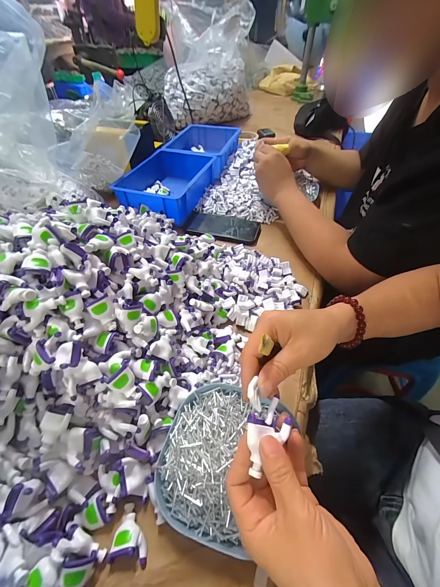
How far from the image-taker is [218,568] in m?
0.241

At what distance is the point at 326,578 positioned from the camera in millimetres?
153

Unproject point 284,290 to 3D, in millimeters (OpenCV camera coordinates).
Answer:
(109, -5, 442)

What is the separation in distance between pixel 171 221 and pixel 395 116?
0.531 m

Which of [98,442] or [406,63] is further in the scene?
[406,63]

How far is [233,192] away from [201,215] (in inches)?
4.55

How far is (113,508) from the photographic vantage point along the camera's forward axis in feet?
0.866

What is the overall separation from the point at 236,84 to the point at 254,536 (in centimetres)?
158.2

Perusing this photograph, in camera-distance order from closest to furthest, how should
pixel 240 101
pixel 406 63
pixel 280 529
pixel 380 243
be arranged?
pixel 280 529 → pixel 380 243 → pixel 406 63 → pixel 240 101

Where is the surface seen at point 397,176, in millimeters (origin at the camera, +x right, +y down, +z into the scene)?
(259, -171, 386)

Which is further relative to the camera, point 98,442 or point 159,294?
point 159,294

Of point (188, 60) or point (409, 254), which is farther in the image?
point (188, 60)

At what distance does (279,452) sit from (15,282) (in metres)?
0.292

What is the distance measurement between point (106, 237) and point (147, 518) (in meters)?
0.321

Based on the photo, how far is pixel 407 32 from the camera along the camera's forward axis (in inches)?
26.27

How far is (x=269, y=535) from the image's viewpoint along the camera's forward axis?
0.174 metres

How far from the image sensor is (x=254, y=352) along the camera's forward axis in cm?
23.2

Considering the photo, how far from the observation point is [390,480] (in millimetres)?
338

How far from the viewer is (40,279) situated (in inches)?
11.79

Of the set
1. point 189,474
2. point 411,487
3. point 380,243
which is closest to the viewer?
point 189,474

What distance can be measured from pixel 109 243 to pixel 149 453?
25.6 centimetres

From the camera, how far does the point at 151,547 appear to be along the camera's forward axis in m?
0.252

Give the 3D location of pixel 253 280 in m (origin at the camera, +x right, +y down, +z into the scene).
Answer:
(0.057, -0.023, 0.453)
